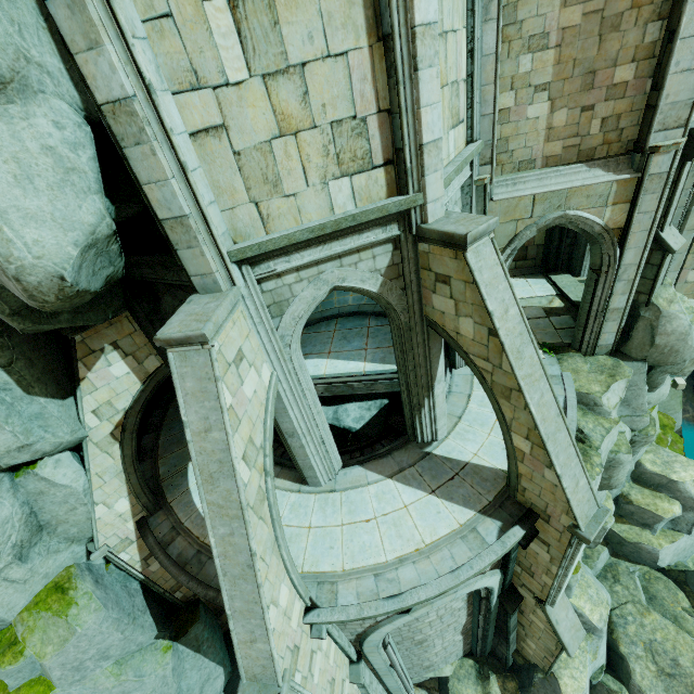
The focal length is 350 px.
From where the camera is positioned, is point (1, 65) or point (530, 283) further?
point (530, 283)

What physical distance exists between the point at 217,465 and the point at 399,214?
5333 mm

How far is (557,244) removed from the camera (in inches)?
596

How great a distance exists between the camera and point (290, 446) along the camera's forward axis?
8883mm

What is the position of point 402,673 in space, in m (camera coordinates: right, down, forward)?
(2.07, 12.14, 12.88)

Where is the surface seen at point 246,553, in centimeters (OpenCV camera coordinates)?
(-169, 347, 584)

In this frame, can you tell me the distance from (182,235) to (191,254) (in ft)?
0.98

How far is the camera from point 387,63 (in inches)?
202

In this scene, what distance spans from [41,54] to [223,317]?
11.6ft

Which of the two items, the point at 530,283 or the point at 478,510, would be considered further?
the point at 530,283

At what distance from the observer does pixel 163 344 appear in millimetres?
5156

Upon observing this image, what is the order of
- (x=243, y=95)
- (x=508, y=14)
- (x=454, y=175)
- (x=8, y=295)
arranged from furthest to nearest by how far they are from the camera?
(x=508, y=14) → (x=454, y=175) → (x=8, y=295) → (x=243, y=95)

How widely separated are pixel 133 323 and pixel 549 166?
1132 cm

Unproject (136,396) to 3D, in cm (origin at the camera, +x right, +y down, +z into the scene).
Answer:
(-546, 128, 898)

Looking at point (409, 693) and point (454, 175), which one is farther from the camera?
point (409, 693)

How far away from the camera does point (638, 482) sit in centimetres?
1555

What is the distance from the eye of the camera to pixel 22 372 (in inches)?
276

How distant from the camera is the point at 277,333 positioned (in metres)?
6.99

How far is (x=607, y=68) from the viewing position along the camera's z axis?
25.6 ft

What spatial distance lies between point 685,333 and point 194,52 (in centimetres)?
1398

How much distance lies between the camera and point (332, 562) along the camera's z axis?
835 centimetres

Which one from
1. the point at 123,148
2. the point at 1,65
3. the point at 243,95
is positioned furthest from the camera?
the point at 243,95

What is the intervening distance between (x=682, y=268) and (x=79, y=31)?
68.1 ft
